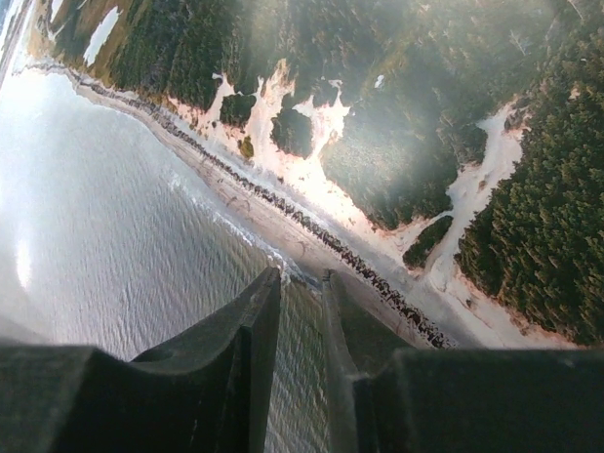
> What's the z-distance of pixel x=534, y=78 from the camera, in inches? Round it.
It's roughly 4 inches from the lens.
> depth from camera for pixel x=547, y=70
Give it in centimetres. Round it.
I'd estimate 10 centimetres.
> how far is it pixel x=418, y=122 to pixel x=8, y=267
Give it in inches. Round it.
It's about 10 inches.
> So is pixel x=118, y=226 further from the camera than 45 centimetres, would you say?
no
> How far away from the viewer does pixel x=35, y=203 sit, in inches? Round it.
9 inches or so.
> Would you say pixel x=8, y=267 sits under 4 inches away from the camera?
no
